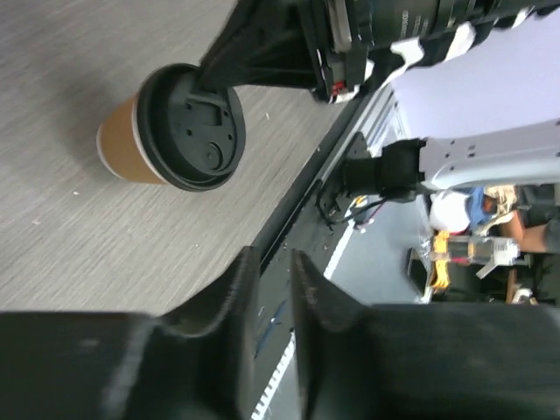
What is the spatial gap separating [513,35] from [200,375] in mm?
783

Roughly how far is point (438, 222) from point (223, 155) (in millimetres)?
821

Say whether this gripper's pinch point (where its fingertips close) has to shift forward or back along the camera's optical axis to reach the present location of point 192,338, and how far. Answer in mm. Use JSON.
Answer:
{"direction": "back", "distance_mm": 107}

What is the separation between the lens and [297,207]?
1.661ft

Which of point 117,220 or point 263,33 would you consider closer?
point 263,33

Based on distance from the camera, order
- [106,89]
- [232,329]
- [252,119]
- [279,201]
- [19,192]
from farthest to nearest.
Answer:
1. [279,201]
2. [252,119]
3. [106,89]
4. [19,192]
5. [232,329]

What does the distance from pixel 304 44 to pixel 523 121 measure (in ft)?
2.343

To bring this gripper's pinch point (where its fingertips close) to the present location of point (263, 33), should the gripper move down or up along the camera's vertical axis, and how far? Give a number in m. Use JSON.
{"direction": "up", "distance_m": 0.105}

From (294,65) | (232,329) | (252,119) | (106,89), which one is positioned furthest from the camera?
(252,119)

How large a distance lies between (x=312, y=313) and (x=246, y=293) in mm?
23

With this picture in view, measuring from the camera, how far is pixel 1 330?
0.032 m

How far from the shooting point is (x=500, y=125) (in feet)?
2.364

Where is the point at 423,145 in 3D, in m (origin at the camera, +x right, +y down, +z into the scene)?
(0.200, -0.093, 0.480)

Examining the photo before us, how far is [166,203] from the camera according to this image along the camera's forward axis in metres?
0.330

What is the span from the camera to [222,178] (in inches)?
9.93

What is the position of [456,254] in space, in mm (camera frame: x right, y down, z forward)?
(442, 106, 860)

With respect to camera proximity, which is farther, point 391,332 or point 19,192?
point 19,192

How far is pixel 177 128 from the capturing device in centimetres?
21.7

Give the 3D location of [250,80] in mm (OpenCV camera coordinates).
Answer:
(-20, -86, 226)

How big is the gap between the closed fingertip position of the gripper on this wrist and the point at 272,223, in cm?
31.2

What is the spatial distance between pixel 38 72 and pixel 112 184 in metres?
0.095

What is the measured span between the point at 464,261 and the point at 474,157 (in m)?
0.517

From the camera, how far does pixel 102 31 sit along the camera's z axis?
0.285m

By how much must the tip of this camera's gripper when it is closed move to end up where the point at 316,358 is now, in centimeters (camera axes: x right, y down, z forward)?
(0.8, 0.2, -10.1)

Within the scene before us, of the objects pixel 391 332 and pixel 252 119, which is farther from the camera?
pixel 252 119

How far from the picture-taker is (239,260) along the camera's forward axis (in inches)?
4.84

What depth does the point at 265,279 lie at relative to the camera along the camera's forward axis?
436mm
